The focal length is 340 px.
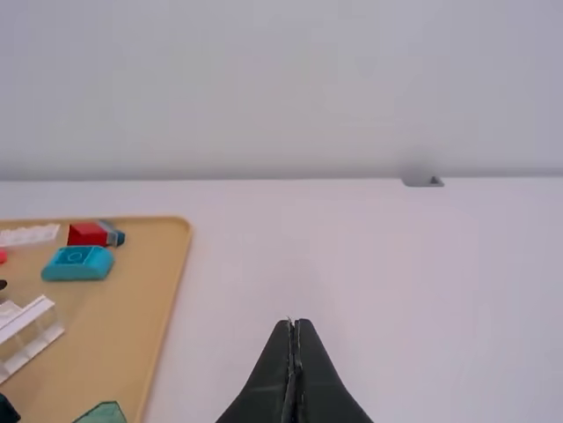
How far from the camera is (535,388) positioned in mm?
275

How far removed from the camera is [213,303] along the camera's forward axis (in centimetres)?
34.3

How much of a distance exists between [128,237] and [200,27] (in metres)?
0.30

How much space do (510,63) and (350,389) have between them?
528mm

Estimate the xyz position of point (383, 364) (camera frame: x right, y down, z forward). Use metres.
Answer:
(0.080, 0.127, 0.290)

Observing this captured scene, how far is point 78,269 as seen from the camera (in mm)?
356

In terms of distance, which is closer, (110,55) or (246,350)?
(246,350)

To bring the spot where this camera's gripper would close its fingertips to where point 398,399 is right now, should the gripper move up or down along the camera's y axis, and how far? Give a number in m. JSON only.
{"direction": "down", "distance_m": 0.109}

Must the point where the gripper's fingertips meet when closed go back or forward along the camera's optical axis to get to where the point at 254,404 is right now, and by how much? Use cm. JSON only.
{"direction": "back", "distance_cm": 4.0}

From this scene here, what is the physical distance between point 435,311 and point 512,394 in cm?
8.9

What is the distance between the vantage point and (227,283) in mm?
367

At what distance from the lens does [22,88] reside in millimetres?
499

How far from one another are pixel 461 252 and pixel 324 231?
0.17m

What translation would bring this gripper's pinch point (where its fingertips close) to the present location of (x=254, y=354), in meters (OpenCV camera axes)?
(-0.030, 0.086, 0.201)

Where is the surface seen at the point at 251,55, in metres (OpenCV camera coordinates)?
(-0.055, -0.230, 0.492)

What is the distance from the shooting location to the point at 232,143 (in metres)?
0.56

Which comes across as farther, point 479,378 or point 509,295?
point 509,295

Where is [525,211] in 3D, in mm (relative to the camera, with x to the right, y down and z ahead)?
(344, -4, 494)

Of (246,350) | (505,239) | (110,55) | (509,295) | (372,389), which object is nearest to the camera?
(372,389)

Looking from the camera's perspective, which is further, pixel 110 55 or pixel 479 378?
pixel 110 55

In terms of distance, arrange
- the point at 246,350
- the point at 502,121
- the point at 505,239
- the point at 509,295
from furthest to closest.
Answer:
the point at 502,121, the point at 505,239, the point at 509,295, the point at 246,350

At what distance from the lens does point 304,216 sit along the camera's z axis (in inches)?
18.74

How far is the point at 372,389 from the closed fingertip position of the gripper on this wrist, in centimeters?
21.6

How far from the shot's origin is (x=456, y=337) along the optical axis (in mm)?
314

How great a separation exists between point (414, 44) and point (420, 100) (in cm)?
8.5

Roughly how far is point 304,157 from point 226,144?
13.0cm

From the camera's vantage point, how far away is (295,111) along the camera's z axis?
21.13 inches
